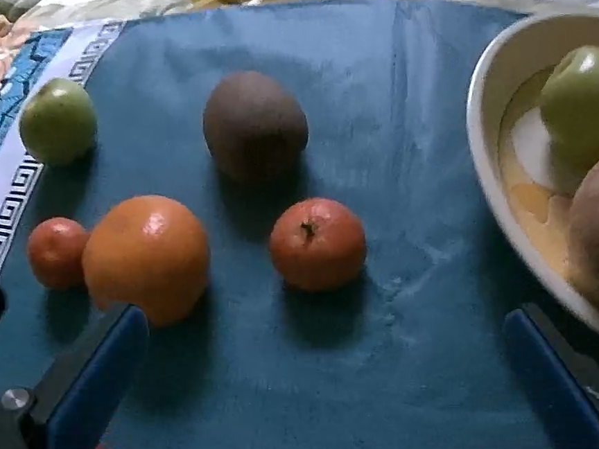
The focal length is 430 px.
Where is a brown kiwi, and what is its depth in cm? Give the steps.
Position in the image: (254, 125)
Edges: (207, 147), (301, 108)
Size in the image = sqrt((301 - 207)^2 + (147 - 108)^2) = 102 px
Real size: about 4.8 cm
Depth = focal length * real size / size in the image = 430 * 4.8 / 102 = 20.2 cm
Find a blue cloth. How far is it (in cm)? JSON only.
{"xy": [322, 407], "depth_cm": 15.1}
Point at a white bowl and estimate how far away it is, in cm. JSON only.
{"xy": [488, 144], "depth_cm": 17.6}
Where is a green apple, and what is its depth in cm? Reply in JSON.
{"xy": [592, 106], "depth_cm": 15.6}
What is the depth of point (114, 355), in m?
0.09
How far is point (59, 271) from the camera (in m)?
0.17
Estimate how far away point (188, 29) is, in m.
0.29
